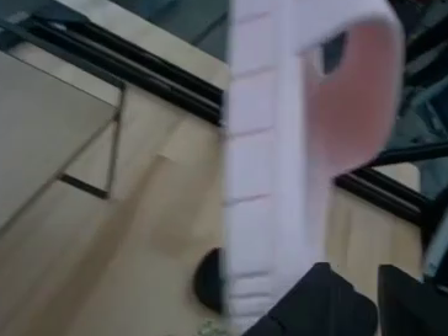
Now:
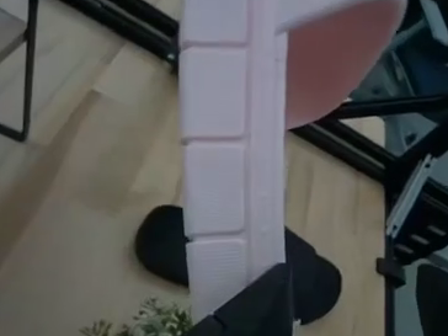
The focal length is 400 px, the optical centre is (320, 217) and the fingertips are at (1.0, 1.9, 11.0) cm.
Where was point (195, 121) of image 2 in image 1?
[238, 176]
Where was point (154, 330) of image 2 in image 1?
out of view
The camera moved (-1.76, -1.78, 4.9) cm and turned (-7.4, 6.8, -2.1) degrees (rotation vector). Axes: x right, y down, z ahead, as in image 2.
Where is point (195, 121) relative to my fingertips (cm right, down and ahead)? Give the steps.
In image 1: (238, 176)
Lens distortion: small
Without the rotation = (238, 176) rotated by (7.4, -6.8, 2.1) degrees = (187, 116)
Parallax in x = 187 - 195 = -8 px, too small to triangulate
Depth ~ 10.2 cm
Right of the camera = (x - centre x) * depth / focal length = (195 - 320) * 10.2 / 400 = -3.2 cm
Down from the camera = (y - centre y) * depth / focal length = (121 - 217) * 10.2 / 400 = -2.4 cm
Offset = (right, down, depth) - fingertips = (-3.2, -2.4, 10.2) - (1.0, 1.9, 11.0) = (-4.2, -4.3, -0.8) cm
Would the fingertips close on that exact spot? no
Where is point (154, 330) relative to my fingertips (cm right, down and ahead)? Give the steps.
In image 1: out of view, so can't triangulate
Depth ~ 24.1 cm
Right of the camera = (x - centre x) * depth / focal length = (154 - 320) * 24.1 / 400 = -10.0 cm
Down from the camera = (y - centre y) * depth / focal length = (330 - 217) * 24.1 / 400 = 6.8 cm
Offset = (right, down, depth) - fingertips = (-10.0, 6.8, 24.1) - (1.0, 1.9, 11.0) = (-11.0, 4.9, 13.1) cm
Would the fingertips close on that exact spot? no
